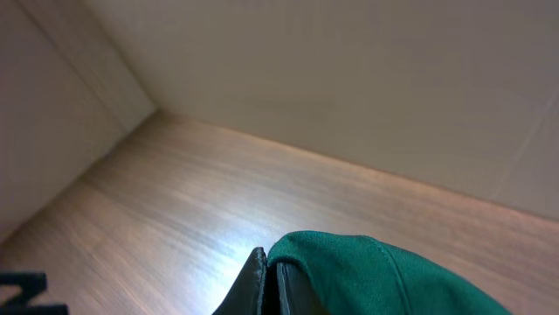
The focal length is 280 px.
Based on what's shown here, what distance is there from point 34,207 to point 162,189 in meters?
0.334

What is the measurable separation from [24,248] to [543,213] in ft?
2.971

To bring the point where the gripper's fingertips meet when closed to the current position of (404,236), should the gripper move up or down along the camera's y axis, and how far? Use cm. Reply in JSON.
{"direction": "down", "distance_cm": 7.6}

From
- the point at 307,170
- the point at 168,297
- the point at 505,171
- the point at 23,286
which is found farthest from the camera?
the point at 307,170

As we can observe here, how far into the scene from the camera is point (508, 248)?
1.135 feet

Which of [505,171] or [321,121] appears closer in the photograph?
[505,171]

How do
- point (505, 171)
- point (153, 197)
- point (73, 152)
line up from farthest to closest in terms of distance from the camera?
1. point (73, 152)
2. point (153, 197)
3. point (505, 171)

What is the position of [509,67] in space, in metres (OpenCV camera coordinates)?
(0.213, -0.081, 0.257)

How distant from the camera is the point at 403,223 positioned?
0.403 meters

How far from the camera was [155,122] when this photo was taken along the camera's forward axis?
785mm

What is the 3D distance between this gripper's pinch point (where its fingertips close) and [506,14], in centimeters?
27.7

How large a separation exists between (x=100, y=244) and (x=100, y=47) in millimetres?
448

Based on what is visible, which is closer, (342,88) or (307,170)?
(342,88)

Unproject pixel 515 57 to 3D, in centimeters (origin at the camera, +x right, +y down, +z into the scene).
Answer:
(21.1, -8.8, 24.8)

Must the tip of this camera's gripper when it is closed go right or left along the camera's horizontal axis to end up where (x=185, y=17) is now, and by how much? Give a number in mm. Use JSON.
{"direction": "left", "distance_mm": 148}

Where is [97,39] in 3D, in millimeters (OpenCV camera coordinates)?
(-414, -270, 649)

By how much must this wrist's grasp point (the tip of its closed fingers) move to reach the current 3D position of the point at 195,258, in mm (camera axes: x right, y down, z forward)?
(-132, 130, 364)

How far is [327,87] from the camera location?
40.2 cm

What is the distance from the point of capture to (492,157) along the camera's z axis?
336 mm

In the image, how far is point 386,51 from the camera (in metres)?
0.311

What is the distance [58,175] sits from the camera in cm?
67.0

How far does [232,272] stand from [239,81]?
320mm

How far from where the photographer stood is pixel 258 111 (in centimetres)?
54.8

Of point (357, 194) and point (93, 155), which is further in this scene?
point (93, 155)

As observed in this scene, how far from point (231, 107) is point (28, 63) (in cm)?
41.4

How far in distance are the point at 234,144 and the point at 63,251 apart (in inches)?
15.58

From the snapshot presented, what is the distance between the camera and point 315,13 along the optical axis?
32.6cm
